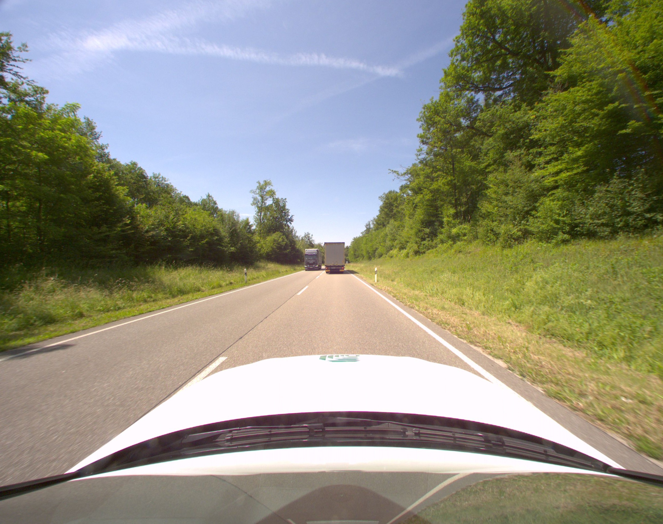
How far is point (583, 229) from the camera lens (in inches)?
402

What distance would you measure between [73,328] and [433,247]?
29.2m

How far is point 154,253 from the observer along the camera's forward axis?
60.1 feet

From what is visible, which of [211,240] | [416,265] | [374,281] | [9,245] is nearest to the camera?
[9,245]

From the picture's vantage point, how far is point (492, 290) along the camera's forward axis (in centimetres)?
822

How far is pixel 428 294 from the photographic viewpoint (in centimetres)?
1119

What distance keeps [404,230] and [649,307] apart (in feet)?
123

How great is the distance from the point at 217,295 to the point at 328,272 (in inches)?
851

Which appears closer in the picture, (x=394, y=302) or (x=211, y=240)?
(x=394, y=302)

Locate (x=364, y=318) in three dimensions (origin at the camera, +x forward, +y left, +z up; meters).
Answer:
(6.58, -0.76, -1.51)

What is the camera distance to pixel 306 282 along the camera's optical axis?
19.2 metres

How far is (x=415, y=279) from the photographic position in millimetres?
14155

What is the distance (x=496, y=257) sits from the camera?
13611 millimetres

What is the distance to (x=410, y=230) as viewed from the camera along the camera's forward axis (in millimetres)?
37048

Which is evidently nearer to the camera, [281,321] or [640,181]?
[281,321]

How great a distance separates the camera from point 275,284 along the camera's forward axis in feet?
58.8

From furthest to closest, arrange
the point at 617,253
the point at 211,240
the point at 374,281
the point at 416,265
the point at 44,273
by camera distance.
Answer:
the point at 211,240, the point at 416,265, the point at 374,281, the point at 44,273, the point at 617,253

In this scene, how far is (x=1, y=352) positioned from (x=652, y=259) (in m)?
14.7

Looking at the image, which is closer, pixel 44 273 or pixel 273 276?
pixel 44 273

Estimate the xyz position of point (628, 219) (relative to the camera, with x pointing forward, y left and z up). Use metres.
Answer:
(8.41, -9.91, 1.37)

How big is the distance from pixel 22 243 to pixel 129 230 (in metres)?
5.09

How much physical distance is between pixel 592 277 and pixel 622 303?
1848 millimetres

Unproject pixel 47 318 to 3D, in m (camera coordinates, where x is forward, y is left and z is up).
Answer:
(7.13, 8.30, -1.65)
